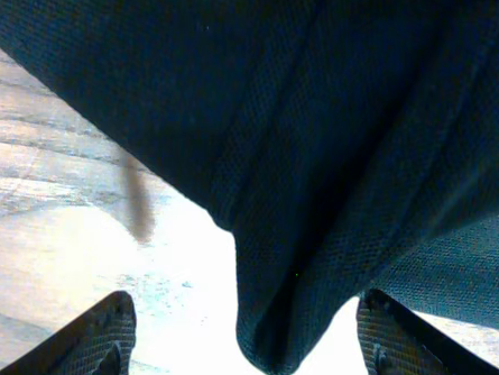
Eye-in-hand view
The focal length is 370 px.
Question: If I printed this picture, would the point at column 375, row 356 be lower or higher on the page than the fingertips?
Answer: lower

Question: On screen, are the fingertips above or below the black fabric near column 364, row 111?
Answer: below

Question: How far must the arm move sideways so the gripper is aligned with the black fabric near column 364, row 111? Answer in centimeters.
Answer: 2.9 centimeters to the right

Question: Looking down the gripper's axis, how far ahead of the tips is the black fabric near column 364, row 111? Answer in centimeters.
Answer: 1.4 centimeters

